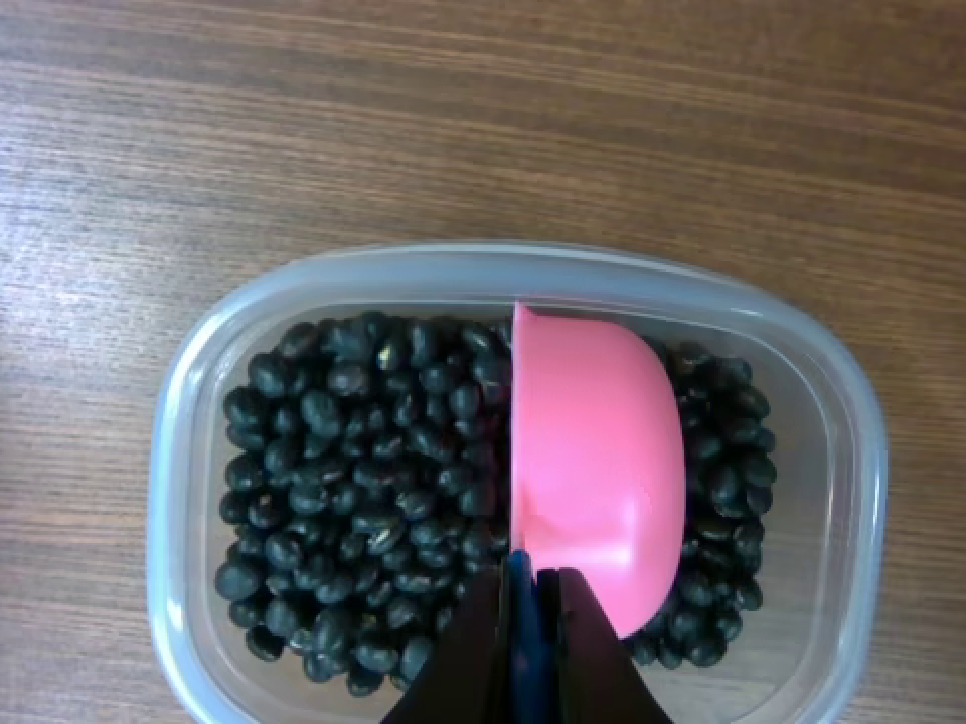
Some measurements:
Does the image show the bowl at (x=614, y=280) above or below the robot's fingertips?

Above.

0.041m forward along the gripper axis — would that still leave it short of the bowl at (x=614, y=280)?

Yep.

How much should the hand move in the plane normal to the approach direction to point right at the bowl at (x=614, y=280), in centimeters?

1.8 right, 2.9 up

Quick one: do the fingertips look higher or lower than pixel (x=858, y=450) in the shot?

Lower.

